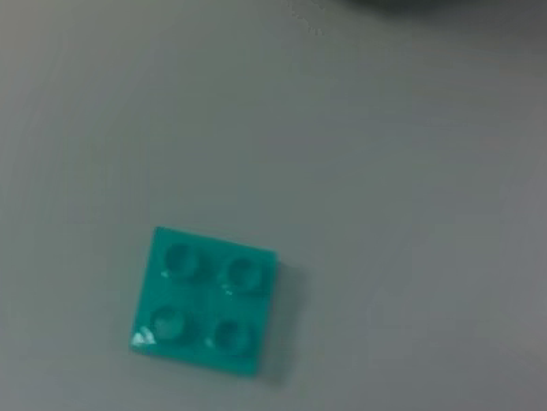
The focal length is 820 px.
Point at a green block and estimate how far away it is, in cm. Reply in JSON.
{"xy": [206, 292], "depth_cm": 20.8}
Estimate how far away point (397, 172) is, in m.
0.222
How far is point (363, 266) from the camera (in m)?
0.218
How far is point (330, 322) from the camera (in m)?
0.215
